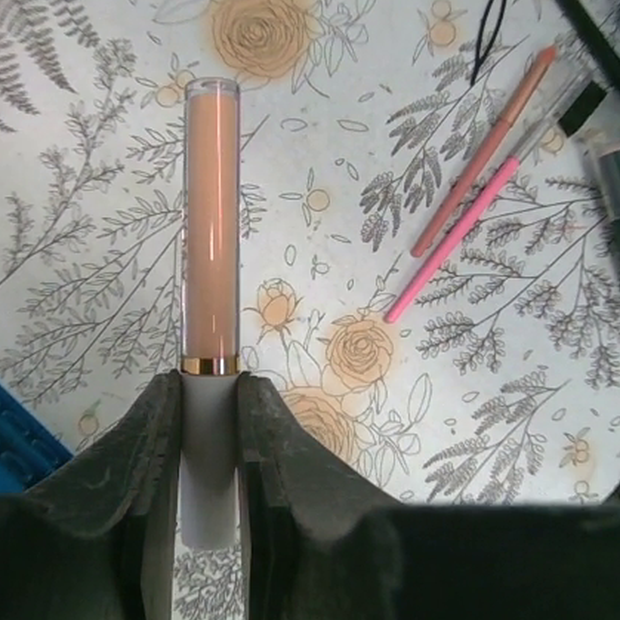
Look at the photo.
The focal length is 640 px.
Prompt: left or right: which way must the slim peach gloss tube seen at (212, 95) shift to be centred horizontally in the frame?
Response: Right.

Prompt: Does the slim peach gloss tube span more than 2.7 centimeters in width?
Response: No.

